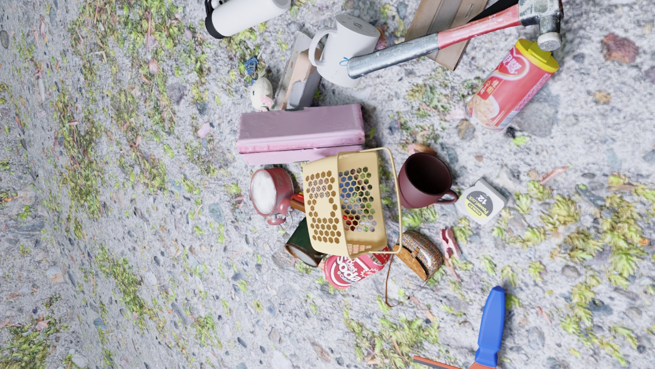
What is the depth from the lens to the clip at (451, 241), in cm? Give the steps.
Opposite edges: (449, 227), (456, 257)
True span parallel to the image plane ≈ 5.4 cm
Apparent span = √((456 - 449)² + (257 - 227)²) = 31 px
Focal length ≈ 470 px
Distance = focal length · true span / apparent span = 470 · 5.4 / 31 = 81.9 cm
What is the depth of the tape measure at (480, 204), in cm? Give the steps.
Opposite edges: (466, 189), (496, 215)
True span parallel to the image plane ≈ 6.5 cm
Apparent span = √((496 - 466)² + (215 - 189)²) = 40 px
Distance = focal length · true span / apparent span = 470 · 6.5 / 40 = 76.4 cm
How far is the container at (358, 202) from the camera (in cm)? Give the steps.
Opposite edges: (352, 151), (352, 257)
True span parallel to the image plane ≈ 18.9 cm
Apparent span = 257 - 151 = 106 px
Distance = focal length · true span / apparent span = 470 · 18.9 / 106 = 83.8 cm
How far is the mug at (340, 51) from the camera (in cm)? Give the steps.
Opposite edges: (358, 17), (328, 81)
True span parallel to the image plane ≈ 12.2 cm
Apparent span = √((358 - 328)² + (81 - 17)²) = 71 px
Distance = focal length · true span / apparent span = 470 · 12.2 / 71 = 80.8 cm
